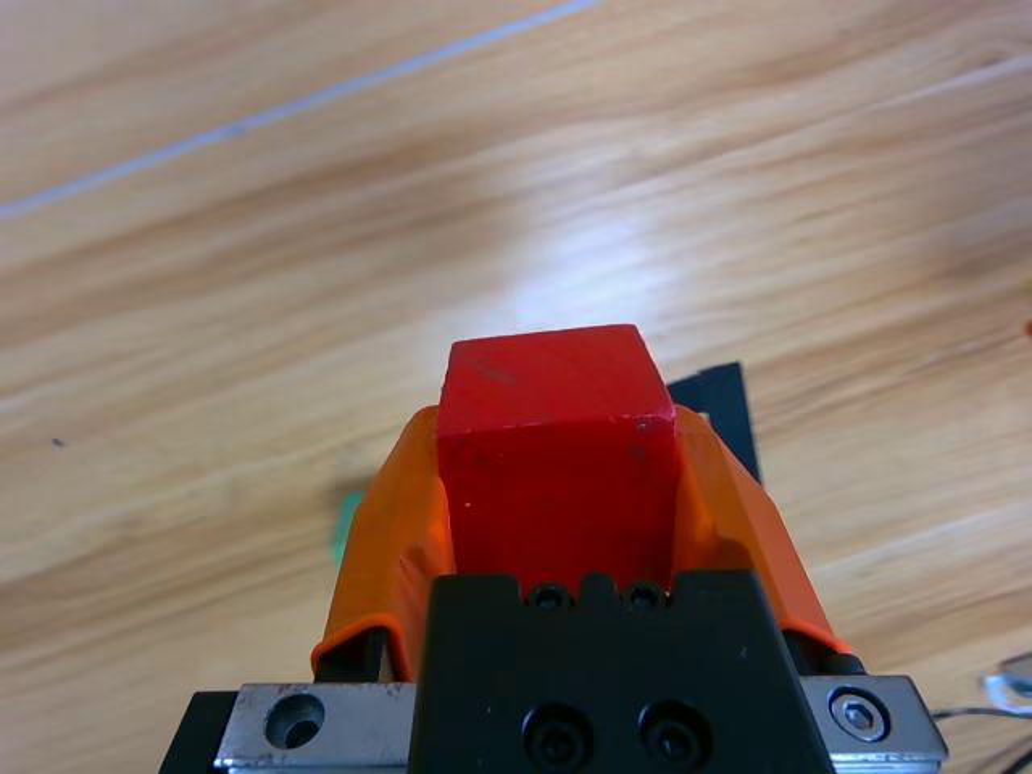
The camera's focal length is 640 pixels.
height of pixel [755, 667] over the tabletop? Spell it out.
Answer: eight inches
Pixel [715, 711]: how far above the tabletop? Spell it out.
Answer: eight inches
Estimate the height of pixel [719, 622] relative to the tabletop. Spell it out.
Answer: eight inches
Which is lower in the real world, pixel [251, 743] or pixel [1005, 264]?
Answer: pixel [1005, 264]
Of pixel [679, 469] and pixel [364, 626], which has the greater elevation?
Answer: pixel [364, 626]
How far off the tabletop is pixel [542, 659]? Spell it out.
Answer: eight inches
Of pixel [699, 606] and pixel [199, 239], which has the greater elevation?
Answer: pixel [699, 606]
